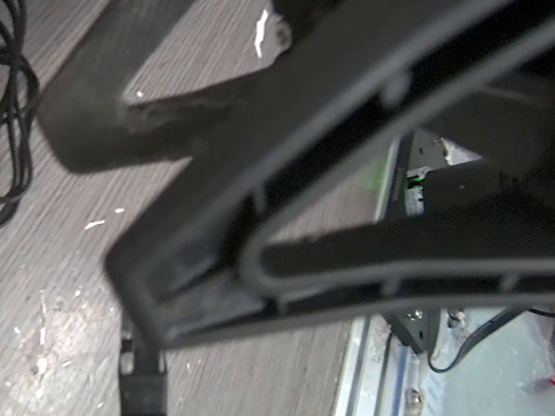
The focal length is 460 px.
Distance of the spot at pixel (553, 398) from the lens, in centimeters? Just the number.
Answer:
65.6
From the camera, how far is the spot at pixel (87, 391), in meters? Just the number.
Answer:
0.150
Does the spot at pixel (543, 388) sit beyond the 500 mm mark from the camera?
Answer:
Yes
